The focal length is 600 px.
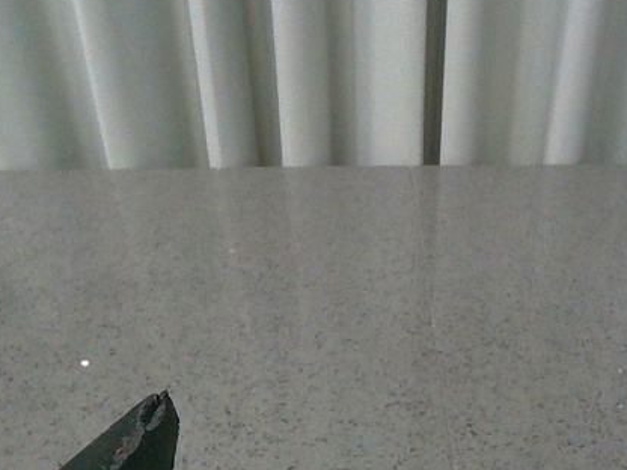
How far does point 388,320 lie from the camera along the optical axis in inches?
15.60

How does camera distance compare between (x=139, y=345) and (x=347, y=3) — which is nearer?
(x=139, y=345)

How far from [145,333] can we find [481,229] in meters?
0.289

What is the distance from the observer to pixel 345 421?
31.4 centimetres

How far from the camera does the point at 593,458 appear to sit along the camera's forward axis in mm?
280

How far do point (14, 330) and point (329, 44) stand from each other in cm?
41.9

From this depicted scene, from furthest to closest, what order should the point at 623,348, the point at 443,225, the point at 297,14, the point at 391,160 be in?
the point at 391,160
the point at 297,14
the point at 443,225
the point at 623,348

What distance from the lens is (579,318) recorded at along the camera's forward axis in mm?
388

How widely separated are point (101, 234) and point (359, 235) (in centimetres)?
22.4

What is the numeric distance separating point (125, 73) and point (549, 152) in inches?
18.56

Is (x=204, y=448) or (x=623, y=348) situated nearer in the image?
(x=204, y=448)

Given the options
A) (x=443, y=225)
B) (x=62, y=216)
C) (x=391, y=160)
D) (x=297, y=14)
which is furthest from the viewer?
(x=391, y=160)

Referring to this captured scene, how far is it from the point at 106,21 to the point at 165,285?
32.9 centimetres

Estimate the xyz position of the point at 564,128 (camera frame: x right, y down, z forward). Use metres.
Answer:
(0.275, -0.116, 0.648)

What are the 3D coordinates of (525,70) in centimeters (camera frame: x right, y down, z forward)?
(22.8, -17.7, 64.3)

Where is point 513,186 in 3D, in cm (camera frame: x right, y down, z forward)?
(20.3, -4.9, 60.1)

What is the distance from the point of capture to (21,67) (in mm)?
675

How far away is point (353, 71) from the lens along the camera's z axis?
0.666 meters

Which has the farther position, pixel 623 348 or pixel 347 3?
pixel 347 3

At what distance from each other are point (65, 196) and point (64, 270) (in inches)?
6.42

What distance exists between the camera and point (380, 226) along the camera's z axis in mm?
528

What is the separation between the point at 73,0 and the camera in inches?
24.43

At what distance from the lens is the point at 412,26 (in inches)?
24.10
